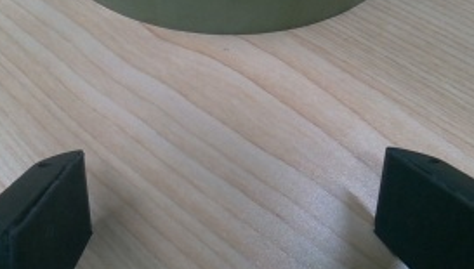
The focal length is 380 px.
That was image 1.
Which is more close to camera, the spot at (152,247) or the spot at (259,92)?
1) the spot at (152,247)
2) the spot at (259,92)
1) the spot at (152,247)

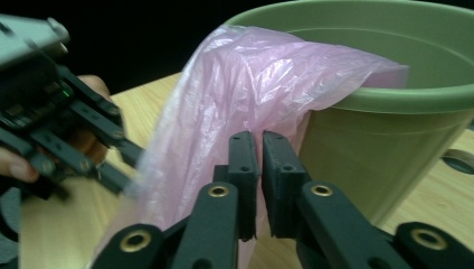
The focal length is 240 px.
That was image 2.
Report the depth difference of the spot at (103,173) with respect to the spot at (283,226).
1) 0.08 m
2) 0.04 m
1) 0.08 m

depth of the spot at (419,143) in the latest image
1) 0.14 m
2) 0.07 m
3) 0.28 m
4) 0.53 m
1) 0.14 m

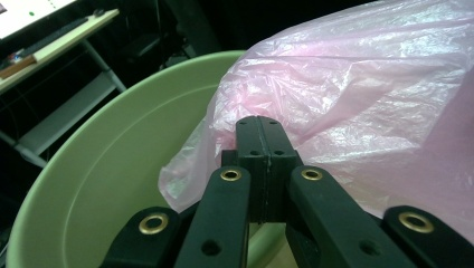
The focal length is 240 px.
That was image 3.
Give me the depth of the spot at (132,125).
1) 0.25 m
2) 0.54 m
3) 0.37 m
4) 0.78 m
1) 0.25 m

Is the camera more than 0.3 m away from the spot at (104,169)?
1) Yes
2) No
2) No

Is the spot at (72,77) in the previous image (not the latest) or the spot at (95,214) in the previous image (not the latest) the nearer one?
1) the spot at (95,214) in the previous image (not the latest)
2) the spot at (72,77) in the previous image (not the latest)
2) the spot at (72,77) in the previous image (not the latest)

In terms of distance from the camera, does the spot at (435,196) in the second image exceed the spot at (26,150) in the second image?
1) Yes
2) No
1) Yes

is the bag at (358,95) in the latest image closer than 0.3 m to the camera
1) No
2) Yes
2) Yes

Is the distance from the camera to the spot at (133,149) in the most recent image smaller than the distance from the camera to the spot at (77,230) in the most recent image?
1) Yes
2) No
2) No

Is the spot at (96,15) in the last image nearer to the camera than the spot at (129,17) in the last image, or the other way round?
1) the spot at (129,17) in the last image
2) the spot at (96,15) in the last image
2) the spot at (96,15) in the last image

